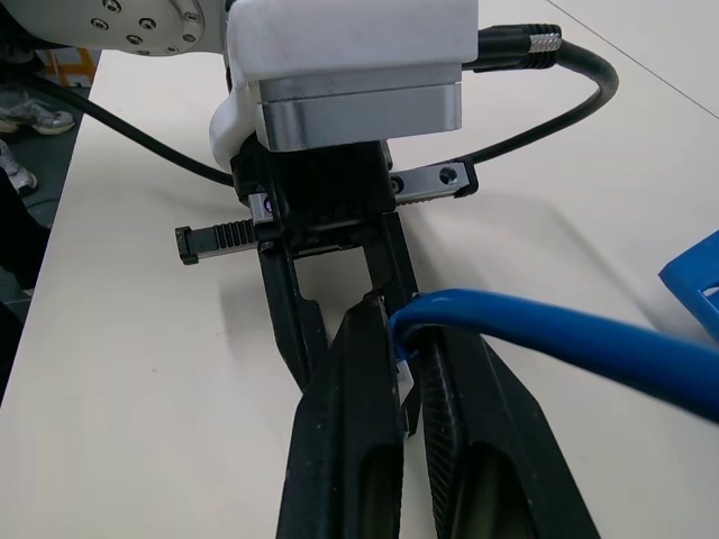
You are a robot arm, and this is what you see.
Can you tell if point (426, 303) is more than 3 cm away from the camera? yes
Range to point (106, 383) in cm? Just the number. 16.8
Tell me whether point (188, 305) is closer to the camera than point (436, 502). no
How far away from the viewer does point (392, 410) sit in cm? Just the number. 6.3
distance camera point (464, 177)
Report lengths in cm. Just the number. 15.7
